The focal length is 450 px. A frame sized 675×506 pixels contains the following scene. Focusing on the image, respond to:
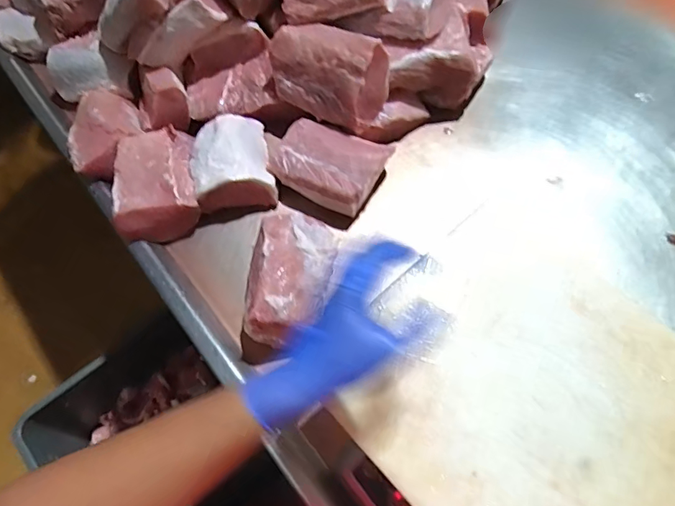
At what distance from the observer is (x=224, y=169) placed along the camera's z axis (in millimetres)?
647

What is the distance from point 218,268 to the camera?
2.143 ft

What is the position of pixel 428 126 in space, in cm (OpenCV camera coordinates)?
(15.2, -21.2, 76.0)

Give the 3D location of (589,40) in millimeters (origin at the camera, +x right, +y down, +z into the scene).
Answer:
(454, -383, 819)

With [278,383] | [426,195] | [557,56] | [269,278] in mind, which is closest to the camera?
[278,383]

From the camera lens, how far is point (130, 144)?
686 mm

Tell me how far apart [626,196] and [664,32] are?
38.8 cm

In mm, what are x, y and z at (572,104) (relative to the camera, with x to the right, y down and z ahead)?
(387, -246, 750)

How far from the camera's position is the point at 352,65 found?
64.3cm

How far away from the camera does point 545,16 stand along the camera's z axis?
84.3 cm

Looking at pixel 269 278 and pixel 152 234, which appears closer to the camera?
pixel 269 278

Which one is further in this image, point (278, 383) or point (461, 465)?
point (461, 465)

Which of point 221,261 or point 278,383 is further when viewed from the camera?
point 221,261

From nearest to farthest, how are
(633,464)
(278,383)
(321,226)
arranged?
(278,383)
(633,464)
(321,226)

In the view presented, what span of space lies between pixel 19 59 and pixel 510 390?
0.981 m

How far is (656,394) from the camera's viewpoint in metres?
0.425

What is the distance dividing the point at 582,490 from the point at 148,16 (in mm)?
788

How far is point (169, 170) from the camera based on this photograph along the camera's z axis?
0.660 m

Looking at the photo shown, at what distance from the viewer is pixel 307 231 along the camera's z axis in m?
0.606

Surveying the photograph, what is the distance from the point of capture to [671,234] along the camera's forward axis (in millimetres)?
640

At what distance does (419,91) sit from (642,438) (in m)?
0.542

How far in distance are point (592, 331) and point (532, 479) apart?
0.159 meters

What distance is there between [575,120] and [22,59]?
0.993 m
